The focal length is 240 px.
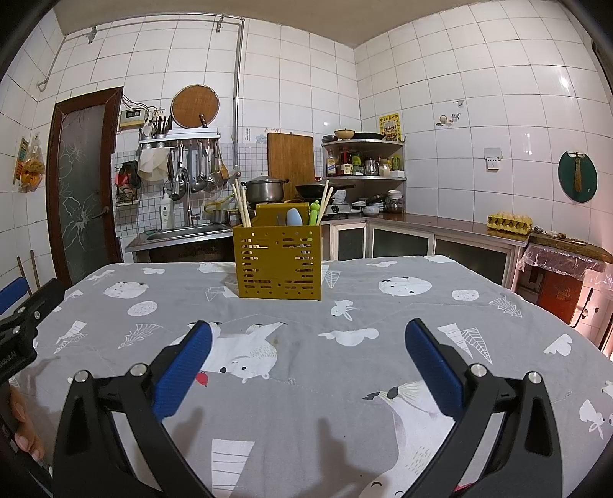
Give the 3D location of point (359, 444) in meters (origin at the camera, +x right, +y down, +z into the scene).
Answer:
(0.041, 0.153, 0.138)

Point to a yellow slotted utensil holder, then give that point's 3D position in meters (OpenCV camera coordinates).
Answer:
[279,261], at (-0.048, 0.018, 0.403)

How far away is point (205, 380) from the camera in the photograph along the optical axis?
0.682 feet

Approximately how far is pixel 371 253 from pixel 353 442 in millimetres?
1602

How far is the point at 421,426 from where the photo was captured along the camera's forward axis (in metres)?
0.143

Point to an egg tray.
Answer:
(510, 221)

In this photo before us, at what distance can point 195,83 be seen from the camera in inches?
51.68

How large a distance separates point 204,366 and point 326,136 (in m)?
2.112

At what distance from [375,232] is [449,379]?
1.635 meters

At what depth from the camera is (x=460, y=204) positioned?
1.531m

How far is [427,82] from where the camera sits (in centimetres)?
145.6

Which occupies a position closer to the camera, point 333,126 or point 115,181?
point 115,181

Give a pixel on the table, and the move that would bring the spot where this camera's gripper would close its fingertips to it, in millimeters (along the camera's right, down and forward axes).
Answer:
[383, 307], offset (124, 55, 238)

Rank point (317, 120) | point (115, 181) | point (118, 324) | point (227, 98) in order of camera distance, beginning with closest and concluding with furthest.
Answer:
point (118, 324), point (115, 181), point (227, 98), point (317, 120)

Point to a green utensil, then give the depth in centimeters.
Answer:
(314, 213), 44.6 centimeters

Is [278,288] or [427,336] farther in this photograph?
[278,288]

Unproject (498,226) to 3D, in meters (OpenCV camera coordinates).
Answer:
(1.153, -0.150, 1.075)

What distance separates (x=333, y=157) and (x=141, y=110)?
66.24 inches

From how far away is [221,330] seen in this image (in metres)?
0.308

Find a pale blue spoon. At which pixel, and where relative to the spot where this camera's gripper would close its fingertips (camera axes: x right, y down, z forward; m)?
(294,217), offset (-0.026, -0.100, 0.312)

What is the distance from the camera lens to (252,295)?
0.420 meters

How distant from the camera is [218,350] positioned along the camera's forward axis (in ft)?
0.863
